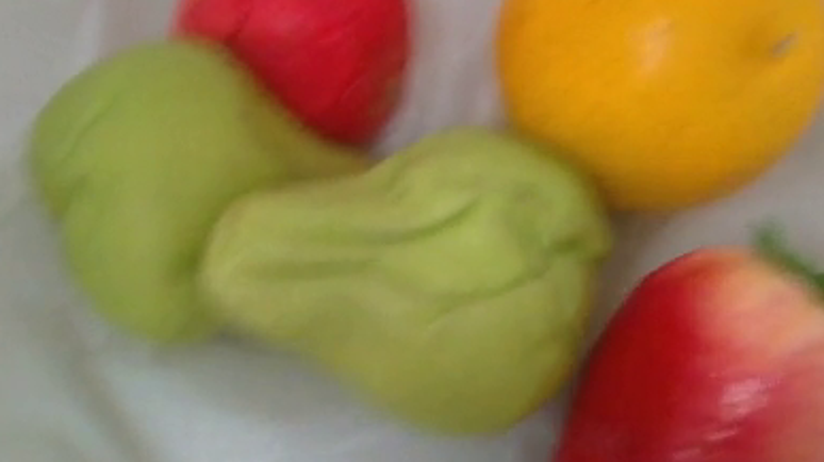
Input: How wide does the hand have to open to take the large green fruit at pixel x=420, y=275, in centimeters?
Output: approx. 7.0 cm
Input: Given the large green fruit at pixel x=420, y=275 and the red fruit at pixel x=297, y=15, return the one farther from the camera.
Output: the red fruit
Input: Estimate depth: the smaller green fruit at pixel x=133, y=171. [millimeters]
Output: approx. 179 mm
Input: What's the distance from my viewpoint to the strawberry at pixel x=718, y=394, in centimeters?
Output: approx. 17.0 cm
